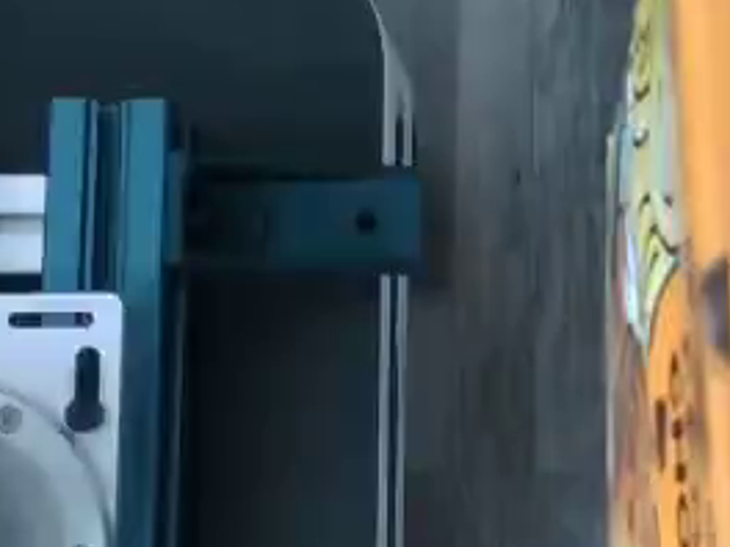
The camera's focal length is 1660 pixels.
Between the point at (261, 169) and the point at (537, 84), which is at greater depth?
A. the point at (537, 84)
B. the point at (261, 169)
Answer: A. the point at (537, 84)
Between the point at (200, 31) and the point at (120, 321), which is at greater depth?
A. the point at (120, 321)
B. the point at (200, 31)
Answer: B. the point at (200, 31)
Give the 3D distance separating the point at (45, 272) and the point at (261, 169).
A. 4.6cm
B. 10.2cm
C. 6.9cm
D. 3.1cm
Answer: B. 10.2cm
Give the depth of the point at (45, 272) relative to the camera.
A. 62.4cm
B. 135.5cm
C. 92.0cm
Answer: A. 62.4cm
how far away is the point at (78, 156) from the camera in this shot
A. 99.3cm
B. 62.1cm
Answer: B. 62.1cm
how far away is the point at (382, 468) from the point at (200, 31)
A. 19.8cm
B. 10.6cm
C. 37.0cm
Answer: A. 19.8cm
